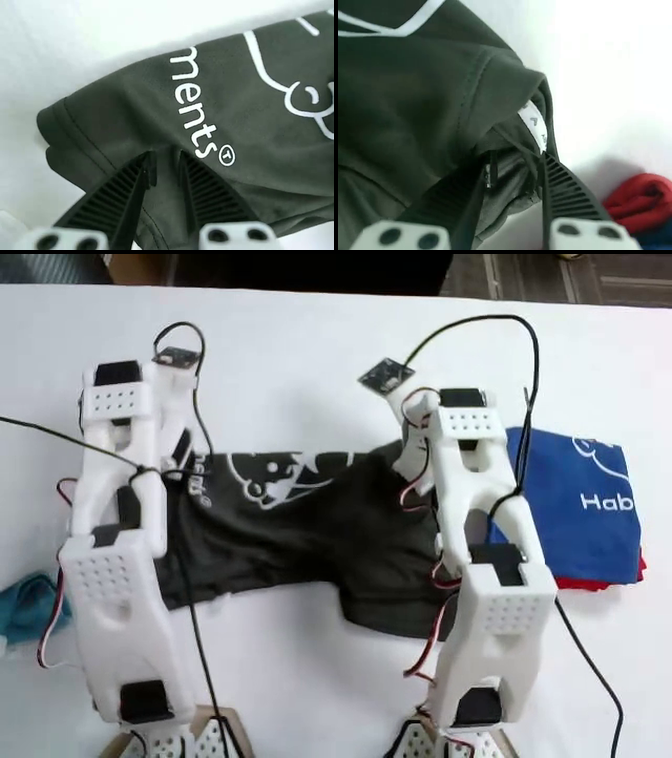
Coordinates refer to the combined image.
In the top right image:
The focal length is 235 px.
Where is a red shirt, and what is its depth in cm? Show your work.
Position in the image: (638, 202)
Opposite edges: (627, 179), (659, 225)
Size in pixels = √((659 − 627)² + (225 − 179)²) = 56 px
Physical size ≈ 3.2 cm
Distance from the camera = focal length × physical size ÷ size in pixels = 235 × 3.2 ÷ 56 = 13.4 cm
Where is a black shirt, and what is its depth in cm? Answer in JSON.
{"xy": [416, 94], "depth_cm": 12.7}
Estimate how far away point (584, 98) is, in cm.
13.3
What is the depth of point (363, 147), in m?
0.135
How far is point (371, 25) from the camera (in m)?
0.114
